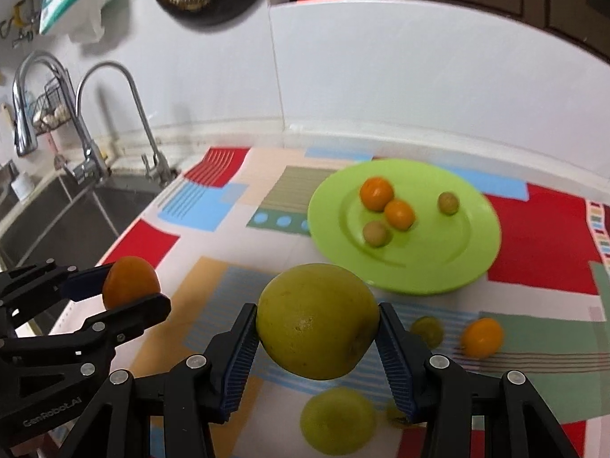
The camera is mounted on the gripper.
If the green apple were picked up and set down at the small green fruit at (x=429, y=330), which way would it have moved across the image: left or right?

Right

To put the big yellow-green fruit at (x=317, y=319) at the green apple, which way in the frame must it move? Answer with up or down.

Down

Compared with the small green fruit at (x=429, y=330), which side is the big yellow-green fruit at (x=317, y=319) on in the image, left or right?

Left

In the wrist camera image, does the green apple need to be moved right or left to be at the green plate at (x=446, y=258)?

Right

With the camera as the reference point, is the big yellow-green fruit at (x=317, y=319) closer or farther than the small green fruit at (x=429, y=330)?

Closer

